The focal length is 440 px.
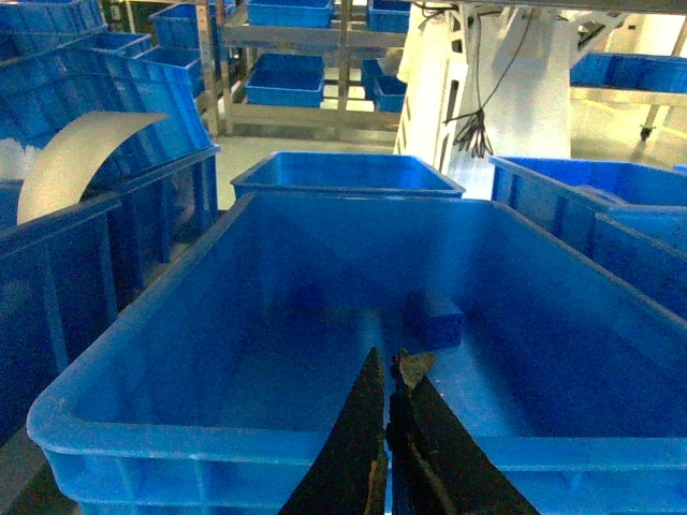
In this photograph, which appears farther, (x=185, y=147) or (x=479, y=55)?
(x=479, y=55)

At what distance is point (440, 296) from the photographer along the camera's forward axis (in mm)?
531

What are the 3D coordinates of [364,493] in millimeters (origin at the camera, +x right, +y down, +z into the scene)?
(1, 31, 61)

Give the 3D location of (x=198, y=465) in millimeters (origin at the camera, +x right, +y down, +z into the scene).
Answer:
(-54, 68, 150)

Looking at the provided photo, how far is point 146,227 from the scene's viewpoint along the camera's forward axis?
0.624 m

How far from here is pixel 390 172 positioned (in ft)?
3.138

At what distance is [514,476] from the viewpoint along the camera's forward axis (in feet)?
0.509

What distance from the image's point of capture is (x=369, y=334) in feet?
1.743

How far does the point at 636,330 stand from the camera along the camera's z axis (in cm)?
28.1

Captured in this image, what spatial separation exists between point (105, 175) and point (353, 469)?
575mm

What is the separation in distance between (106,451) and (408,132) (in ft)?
4.249

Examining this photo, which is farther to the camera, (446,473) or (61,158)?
(61,158)

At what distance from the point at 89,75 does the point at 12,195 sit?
0.173m

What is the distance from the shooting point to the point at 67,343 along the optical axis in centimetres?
42.6

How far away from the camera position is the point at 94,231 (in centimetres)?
46.7

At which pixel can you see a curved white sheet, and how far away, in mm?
[76, 161], 461 mm

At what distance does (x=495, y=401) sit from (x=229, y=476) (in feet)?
1.086

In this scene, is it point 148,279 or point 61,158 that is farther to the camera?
point 148,279
